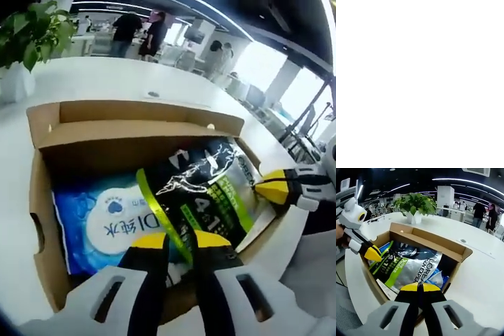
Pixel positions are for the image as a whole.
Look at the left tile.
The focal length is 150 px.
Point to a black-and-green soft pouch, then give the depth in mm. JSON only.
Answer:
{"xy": [207, 192], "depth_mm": 141}

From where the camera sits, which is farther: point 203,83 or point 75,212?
point 203,83

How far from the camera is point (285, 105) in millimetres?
3145

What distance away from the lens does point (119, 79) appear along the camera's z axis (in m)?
0.462

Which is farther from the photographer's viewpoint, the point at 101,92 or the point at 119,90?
the point at 119,90

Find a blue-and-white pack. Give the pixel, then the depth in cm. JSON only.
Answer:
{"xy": [109, 228], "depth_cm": 13.5}

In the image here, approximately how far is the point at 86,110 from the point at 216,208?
26.2 centimetres

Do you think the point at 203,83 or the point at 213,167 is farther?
the point at 203,83

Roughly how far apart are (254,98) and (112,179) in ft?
10.111

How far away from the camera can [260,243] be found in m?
0.122

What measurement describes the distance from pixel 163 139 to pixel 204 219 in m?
0.097

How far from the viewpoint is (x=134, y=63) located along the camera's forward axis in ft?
2.291

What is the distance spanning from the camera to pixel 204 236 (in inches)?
3.96

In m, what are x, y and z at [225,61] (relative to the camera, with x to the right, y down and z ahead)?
(1.309, -2.553, 2.649)

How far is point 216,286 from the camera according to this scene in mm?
44

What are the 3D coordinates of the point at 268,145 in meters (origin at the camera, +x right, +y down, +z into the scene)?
(0.450, -0.103, 0.551)

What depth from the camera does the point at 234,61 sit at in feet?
12.744

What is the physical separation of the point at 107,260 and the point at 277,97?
5.190m

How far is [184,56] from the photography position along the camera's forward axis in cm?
224.7
